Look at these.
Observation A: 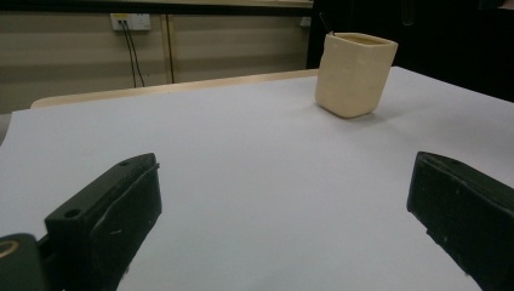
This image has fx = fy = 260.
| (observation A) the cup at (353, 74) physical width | 9.9 centimetres. |
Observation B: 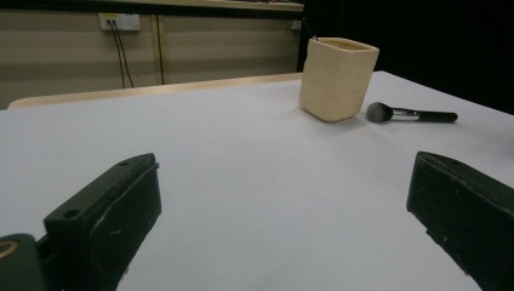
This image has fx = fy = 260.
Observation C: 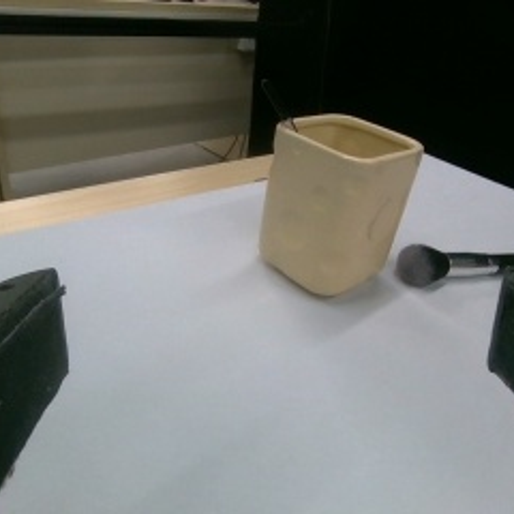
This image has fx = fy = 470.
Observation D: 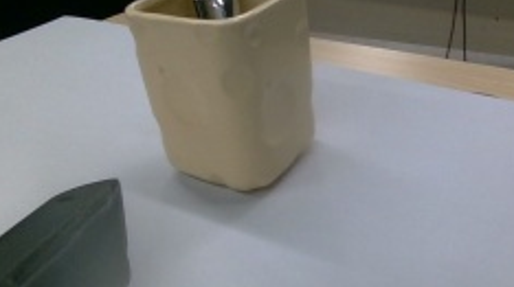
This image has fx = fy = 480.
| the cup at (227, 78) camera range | 24.0 centimetres. |
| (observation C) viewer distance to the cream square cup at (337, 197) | 29.0 centimetres. |
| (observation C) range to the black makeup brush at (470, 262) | 37.3 centimetres. |
